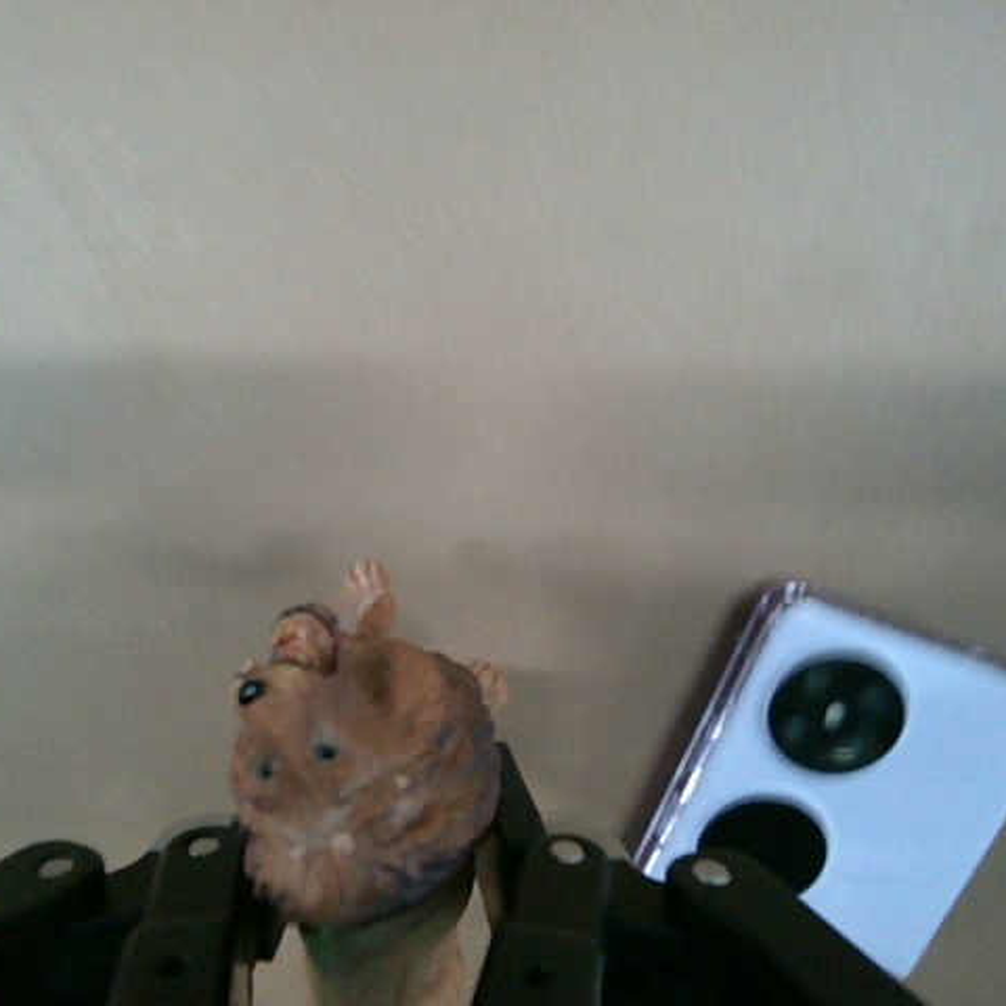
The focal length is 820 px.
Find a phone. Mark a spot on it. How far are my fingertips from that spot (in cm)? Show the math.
Where the fingertips would meet: at (395, 819), depth ≈ 16.4 cm
Phone: at (862, 755), depth ≈ 18.9 cm
Ahead = object depth - fingertip depth = 18.9 - 16.4 = 2.5 cm
Right of the fingertips ≈ 10.8 cm
Down from the fingertips ≈ -0.5 cm
Total distance = √(ahead² + right² + down²) = √(2.5² + 10.8² + (-0.5)²) = 11.1 cm
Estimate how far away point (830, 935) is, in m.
0.100
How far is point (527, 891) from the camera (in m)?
0.108
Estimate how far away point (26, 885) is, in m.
0.105
